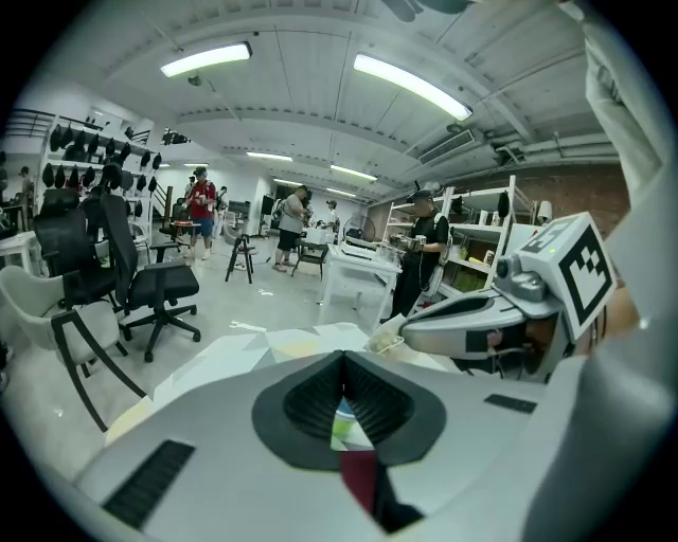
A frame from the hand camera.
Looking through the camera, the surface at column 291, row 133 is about 2.7 metres away.
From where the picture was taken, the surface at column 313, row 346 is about 0.3 metres away.
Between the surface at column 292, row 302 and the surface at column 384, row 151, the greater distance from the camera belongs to the surface at column 384, row 151.
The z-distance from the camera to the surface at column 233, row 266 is 2.3 metres.
